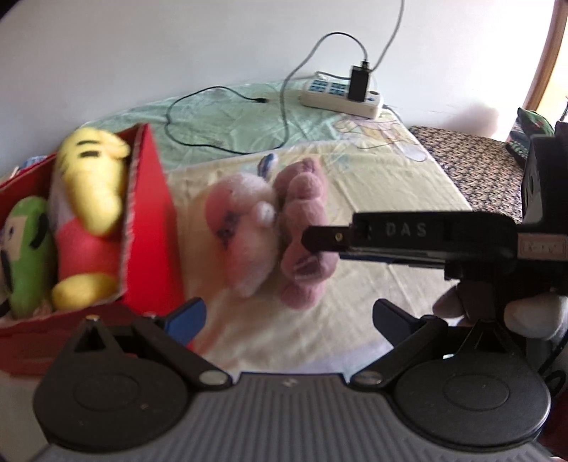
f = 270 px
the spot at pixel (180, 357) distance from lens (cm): 6.7
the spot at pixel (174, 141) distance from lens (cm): 41.1
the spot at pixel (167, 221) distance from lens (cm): 25.1
